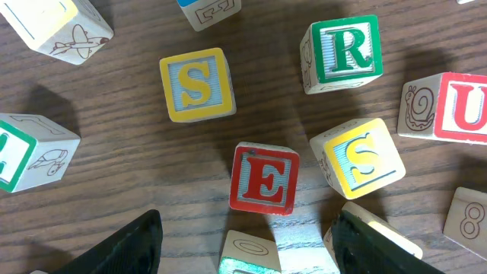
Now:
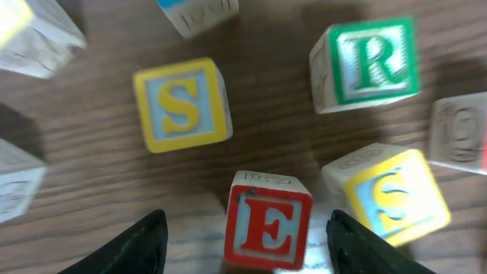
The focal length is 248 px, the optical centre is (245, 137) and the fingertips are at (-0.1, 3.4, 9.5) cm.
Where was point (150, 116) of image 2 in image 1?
[171, 92]
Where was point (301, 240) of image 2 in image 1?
[291, 190]
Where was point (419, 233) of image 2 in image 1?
[384, 184]
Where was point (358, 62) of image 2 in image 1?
[334, 50]
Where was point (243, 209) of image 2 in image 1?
[245, 165]
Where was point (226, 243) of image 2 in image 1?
[231, 193]
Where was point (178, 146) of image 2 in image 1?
[194, 116]
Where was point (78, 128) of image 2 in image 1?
[108, 106]
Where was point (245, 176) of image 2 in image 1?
[246, 143]
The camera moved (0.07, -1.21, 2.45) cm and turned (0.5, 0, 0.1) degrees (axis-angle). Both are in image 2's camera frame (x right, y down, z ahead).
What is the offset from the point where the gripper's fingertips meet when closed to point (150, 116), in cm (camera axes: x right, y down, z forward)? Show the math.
Same point in image 1: (171, 92)
Lens distortion: small
With the camera's turn undone = (171, 92) rotated by (-0.5, 0, -0.1) degrees = (171, 94)
Shift in y = 94 - 116 = -22 px
Pixels from centre = 94 - 137 = -43 px
Depth = (focal length * move down - pixels from centre * move ahead) / shift = (248 * (-1.21) - (-43) * 2.45) / (-22) = (-300.08 - (-105.35)) / (-22) = -194.73 / (-22) = 8.9 cm
Right of the camera = (x - centre x) * depth / focal length = (150 - 245) * 8.9 / 248 = -3.4 cm
Down from the camera = (y - centre y) * depth / focal length = (116 - 137) * 8.9 / 248 = -0.8 cm
From the fingertips = (right, down, depth) - fingertips = (-3.4, -0.8, 8.9) - (-0.1, 3.4, 9.5) = (-3.3, -4.2, -0.6) cm
Would closing now pinch that exact spot? no
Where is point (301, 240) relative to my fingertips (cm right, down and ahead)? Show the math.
Same point in image 1: (291, 190)
Lens distortion: small
With the camera's turn undone = (291, 190) rotated by (-0.5, 0, -0.1) degrees = (291, 192)
Shift in y = 192 - 240 = -48 px
Pixels from centre = 192 - 137 = 55 px
Depth = (focal length * move down - pixels from centre * move ahead) / shift = (248 * (-1.21) - 55 * 2.45) / (-48) = (-300.08 - 134.75) / (-48) = -434.83 / (-48) = 9.1 cm
Right of the camera = (x - centre x) * depth / focal length = (301 - 245) * 9.1 / 248 = 2.1 cm
Down from the camera = (y - centre y) * depth / focal length = (240 - 137) * 9.1 / 248 = 3.8 cm
From the fingertips = (right, down, depth) - fingertips = (2.1, 3.8, 9.1) - (-0.1, 3.4, 9.5) = (2.2, 0.4, -0.4) cm
Would closing now pinch that exact spot? maybe
